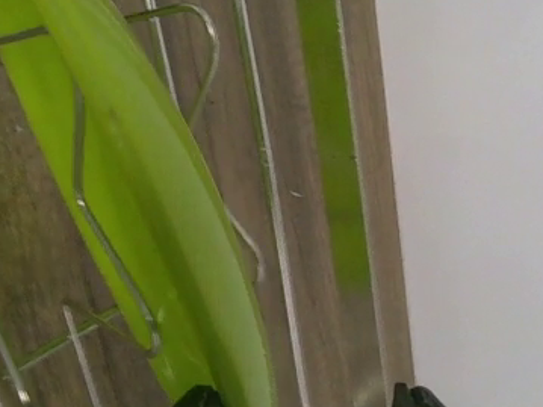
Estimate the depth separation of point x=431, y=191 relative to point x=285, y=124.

~8.5 centimeters

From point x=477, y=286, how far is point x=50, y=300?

~29.5 centimeters

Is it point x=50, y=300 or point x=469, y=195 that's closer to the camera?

Point x=50, y=300

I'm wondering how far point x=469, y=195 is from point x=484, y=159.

~2.8 centimeters

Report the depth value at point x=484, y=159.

~37.6 centimeters

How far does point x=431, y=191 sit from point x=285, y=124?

~13.9 centimeters

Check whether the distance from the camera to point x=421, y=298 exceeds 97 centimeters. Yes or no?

No

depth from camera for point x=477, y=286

~41.0 centimeters

